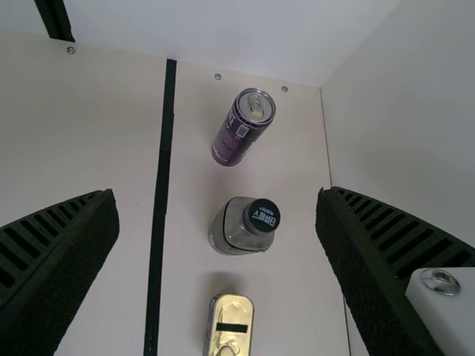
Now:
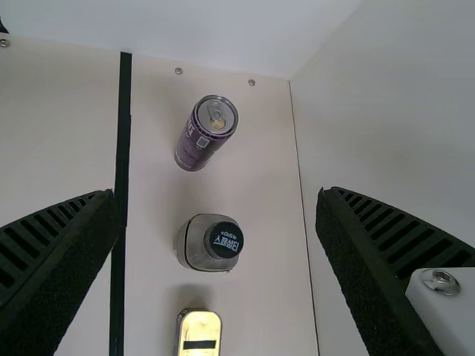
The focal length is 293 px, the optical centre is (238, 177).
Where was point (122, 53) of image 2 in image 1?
[168, 59]
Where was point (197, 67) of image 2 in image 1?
[234, 74]
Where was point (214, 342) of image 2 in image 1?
[245, 326]
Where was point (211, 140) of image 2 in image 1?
[250, 128]
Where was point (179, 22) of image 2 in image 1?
[221, 30]
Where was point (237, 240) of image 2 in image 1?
[274, 216]
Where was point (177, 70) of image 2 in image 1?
[216, 75]
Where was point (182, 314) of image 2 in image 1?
[215, 299]
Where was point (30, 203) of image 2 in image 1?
[83, 186]
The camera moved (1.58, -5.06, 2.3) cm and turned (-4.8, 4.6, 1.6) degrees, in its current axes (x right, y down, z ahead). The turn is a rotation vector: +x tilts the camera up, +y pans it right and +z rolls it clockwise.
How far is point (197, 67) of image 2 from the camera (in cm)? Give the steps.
In image 1: (234, 74)
Lens distortion: small
Without the rotation = (234, 74) rotated by (4.8, -4.6, -1.6) degrees = (206, 45)
Disparity in y = 45 − 67 = -22 px
Pixels from centre = 45 − 177 = -132 px
Depth = (focal length × move down − pixels from centre × move ahead) / disparity = (293 × (-5.06) − (-132) × 2.3) / (-22) = (-1482.58 − (-303.6)) / (-22) = -1178.98 / (-22) = 53.6 cm
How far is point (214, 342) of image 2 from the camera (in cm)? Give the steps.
In image 1: (245, 326)
Lens distortion: small
Without the rotation = (245, 326) rotated by (4.8, -4.6, -1.6) degrees = (225, 296)
Disparity in y = 296 − 342 = -46 px
Pixels from centre = 296 − 177 = 119 px
Depth = (focal length × move down − pixels from centre × move ahead) / disparity = (293 × (-5.06) − 119 × 2.3) / (-46) = (-1482.58 − 273.7) / (-46) = -1756.28 / (-46) = 38.2 cm
